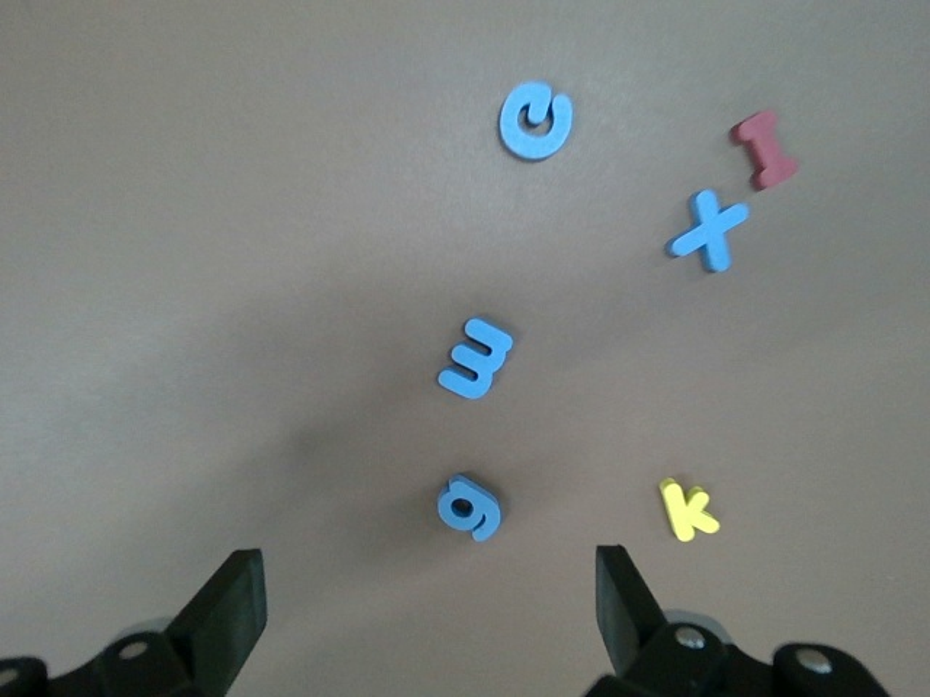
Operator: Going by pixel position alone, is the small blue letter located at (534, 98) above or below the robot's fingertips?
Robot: Above.
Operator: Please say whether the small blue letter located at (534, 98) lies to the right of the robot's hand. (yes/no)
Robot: Yes.
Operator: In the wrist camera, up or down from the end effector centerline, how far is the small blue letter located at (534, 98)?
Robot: 160 mm up.
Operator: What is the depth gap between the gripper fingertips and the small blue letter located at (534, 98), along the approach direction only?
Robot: 100 mm.
